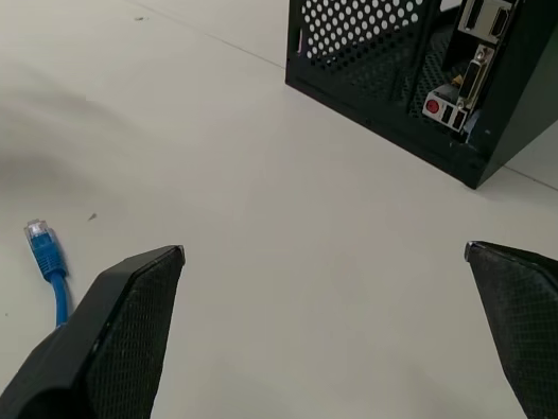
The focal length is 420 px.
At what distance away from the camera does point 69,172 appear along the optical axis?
0.855ft

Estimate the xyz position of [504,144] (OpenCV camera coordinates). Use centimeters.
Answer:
(14.2, -4.1, 26.1)

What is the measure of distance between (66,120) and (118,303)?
0.272 m

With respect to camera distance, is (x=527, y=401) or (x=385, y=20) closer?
(x=527, y=401)

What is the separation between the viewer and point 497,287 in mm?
89

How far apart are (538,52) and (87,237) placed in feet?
0.830

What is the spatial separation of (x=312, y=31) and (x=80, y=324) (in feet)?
0.975

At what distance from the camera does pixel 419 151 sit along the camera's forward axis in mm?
289

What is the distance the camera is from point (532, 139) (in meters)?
0.298

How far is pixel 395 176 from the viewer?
0.906ft

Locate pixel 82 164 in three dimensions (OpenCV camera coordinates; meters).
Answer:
(-0.124, -0.028, 0.266)

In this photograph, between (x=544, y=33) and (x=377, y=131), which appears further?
(x=377, y=131)

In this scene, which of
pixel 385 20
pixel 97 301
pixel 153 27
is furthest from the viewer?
pixel 153 27

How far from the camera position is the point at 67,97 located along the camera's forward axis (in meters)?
0.319

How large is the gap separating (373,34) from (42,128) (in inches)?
9.23

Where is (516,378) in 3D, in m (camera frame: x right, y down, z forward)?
(0.047, 0.034, 0.081)

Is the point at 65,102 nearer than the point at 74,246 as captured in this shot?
No

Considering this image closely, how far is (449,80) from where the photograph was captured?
25.4cm

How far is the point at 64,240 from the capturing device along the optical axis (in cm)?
22.2

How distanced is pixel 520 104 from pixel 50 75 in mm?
341

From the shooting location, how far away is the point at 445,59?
250 mm

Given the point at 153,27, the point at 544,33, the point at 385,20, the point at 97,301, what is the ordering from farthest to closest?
the point at 153,27 → the point at 385,20 → the point at 544,33 → the point at 97,301

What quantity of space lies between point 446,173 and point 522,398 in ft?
0.720
